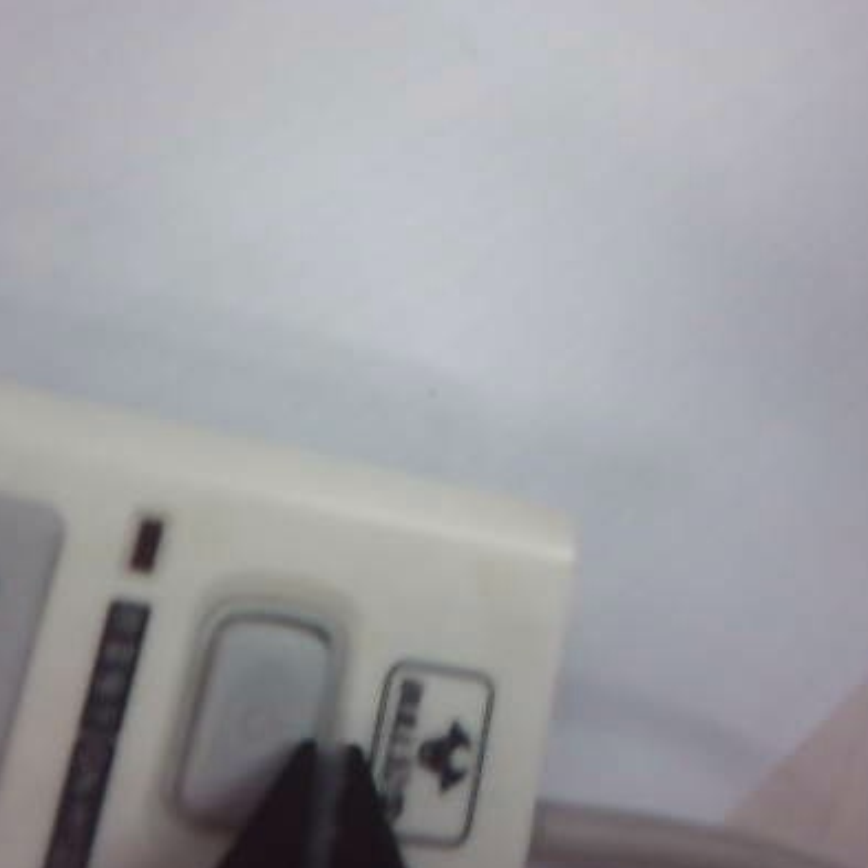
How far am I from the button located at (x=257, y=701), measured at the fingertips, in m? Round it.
0.01
